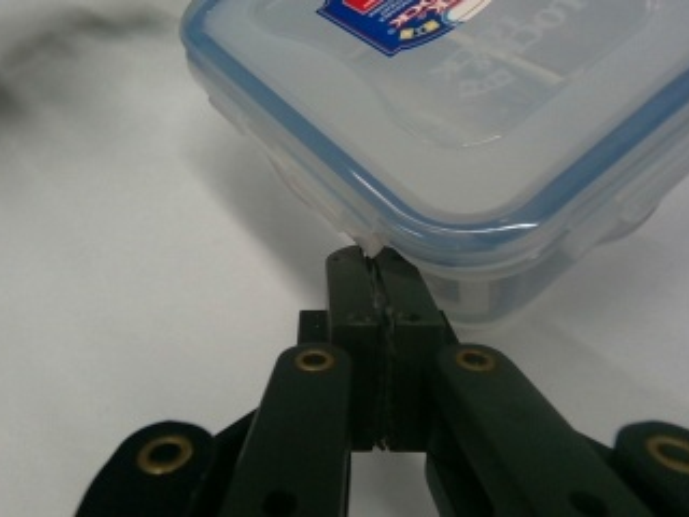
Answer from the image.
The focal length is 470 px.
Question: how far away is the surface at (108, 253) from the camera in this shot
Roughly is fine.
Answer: 16 cm

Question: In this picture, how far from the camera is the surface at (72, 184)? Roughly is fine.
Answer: 19 cm

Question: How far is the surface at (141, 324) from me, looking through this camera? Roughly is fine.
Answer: 15 cm

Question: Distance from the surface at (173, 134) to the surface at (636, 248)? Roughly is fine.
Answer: 17 cm

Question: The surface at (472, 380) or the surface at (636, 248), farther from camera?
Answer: The surface at (636, 248)

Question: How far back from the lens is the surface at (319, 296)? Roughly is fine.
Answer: 13 cm

